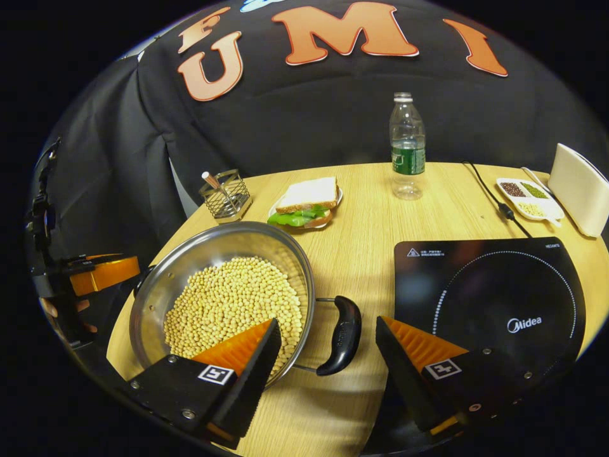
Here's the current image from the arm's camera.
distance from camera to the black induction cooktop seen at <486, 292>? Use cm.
about 12 centimeters
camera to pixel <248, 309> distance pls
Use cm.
about 24 centimeters
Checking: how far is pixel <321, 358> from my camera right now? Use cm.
about 18 centimeters
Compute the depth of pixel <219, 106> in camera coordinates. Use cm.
about 54 centimeters
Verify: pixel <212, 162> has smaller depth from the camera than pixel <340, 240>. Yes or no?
no
